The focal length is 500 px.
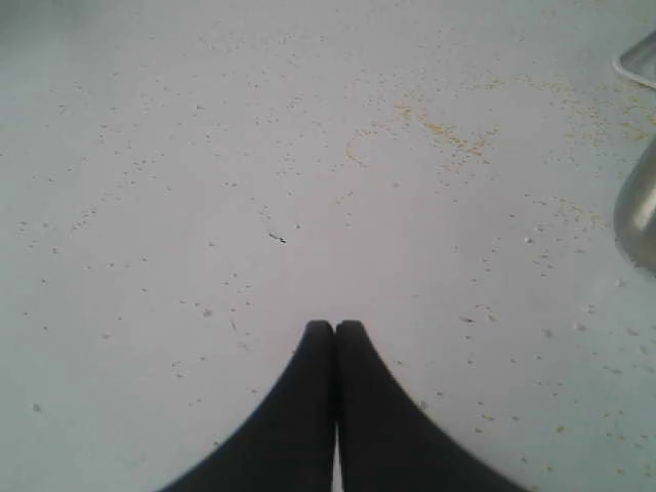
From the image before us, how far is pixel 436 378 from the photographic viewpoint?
9.89 inches

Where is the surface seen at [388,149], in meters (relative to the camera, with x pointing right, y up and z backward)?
(0.048, 0.058, -0.391)

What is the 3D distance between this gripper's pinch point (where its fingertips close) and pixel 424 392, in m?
0.144

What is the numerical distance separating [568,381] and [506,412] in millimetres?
38

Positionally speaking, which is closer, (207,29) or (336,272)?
(336,272)

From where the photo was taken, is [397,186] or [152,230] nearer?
[152,230]

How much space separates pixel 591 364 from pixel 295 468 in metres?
0.241

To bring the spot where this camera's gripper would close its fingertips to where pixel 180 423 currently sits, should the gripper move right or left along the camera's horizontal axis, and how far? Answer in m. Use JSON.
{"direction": "left", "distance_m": 0.069}

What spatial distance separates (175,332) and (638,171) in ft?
0.881

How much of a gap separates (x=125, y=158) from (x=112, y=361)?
0.180 meters

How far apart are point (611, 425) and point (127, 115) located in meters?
0.404

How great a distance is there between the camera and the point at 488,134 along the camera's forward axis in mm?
403

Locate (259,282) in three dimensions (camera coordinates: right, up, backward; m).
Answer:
(-0.039, -0.035, -0.297)

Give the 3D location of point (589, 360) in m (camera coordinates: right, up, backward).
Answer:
(0.134, -0.070, -0.259)

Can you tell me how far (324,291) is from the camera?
29.2 cm

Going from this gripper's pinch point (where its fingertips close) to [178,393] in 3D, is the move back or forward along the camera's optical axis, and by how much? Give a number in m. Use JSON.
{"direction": "forward", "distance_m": 0.127}

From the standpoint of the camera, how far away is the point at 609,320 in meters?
0.276

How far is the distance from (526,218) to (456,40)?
265mm

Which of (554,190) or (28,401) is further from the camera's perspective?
(554,190)

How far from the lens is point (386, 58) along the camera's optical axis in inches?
19.58

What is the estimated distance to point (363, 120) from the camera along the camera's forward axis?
42.1 centimetres

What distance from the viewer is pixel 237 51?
51.3cm

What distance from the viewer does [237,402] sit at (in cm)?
24.3

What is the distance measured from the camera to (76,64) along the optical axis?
1.643 ft

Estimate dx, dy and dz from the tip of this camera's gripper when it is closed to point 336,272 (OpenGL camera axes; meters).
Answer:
(0.004, 0.002, -0.182)

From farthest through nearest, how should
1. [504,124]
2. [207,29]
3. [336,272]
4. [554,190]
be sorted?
[207,29], [504,124], [554,190], [336,272]

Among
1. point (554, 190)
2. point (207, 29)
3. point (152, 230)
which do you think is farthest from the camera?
point (207, 29)
